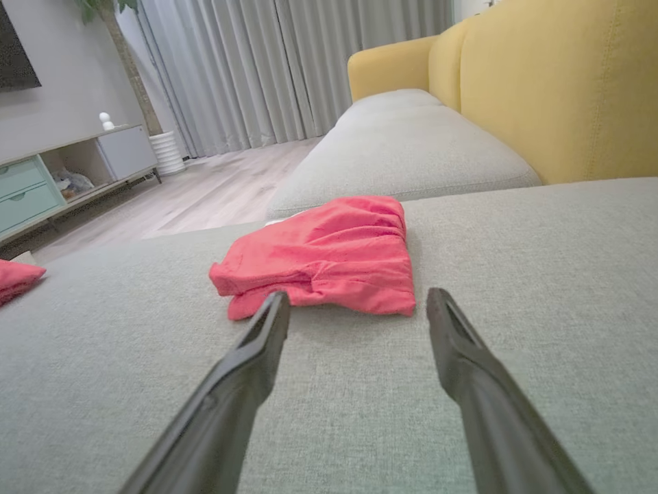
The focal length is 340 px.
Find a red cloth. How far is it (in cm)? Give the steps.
Pixel: (327, 256)
Edges: (224, 259), (409, 255)
Size in the image = √((409 − 224)² + (259 − 255)²) = 185 px
Physical size ≈ 15.8 cm
Distance from the camera = focal length × physical size ÷ size in the image = 340 × 15.8 ÷ 185 = 29.0 cm
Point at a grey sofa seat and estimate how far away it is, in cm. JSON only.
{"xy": [619, 283], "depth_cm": 24.0}
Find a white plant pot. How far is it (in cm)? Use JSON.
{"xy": [165, 148], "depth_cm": 310.8}
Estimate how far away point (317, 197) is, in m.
0.666
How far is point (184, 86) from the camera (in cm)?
355.4
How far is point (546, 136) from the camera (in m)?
0.631
